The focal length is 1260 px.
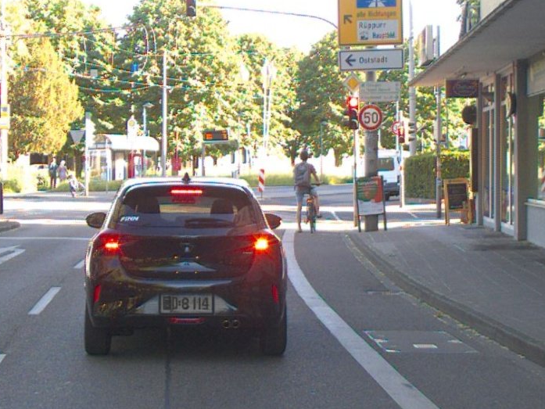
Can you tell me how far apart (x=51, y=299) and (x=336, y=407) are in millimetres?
7175

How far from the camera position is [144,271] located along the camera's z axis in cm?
984

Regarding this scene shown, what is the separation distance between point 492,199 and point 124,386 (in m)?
19.6

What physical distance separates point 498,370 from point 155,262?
2.87 m

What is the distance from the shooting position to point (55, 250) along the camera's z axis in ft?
77.6

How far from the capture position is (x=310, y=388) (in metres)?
9.26

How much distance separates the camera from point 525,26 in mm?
17375

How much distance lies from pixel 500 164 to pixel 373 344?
49.7ft

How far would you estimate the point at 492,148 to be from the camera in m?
27.8

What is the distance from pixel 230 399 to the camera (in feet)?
28.4

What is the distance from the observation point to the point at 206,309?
9.85 metres

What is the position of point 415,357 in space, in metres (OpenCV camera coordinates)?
(1.21, 1.23, 10.76)

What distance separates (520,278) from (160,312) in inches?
303

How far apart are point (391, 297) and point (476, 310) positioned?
281 cm

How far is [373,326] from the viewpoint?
12.9 m

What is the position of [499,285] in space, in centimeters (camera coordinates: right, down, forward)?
(275, 94, 1547)

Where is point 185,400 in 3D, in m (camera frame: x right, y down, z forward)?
(-0.60, 1.27, 8.68)

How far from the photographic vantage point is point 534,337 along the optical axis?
1118 cm

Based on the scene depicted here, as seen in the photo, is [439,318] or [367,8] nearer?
[439,318]
